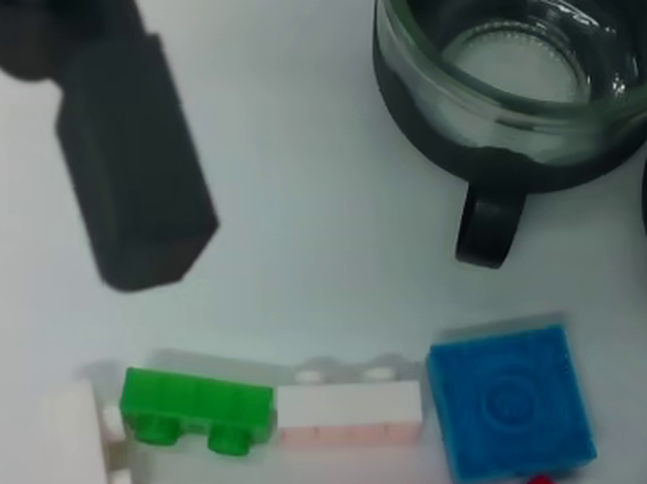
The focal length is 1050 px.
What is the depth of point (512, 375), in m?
0.237
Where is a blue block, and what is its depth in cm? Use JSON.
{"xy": [510, 410], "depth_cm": 23.5}
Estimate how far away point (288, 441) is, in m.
0.234
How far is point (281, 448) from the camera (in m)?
0.237
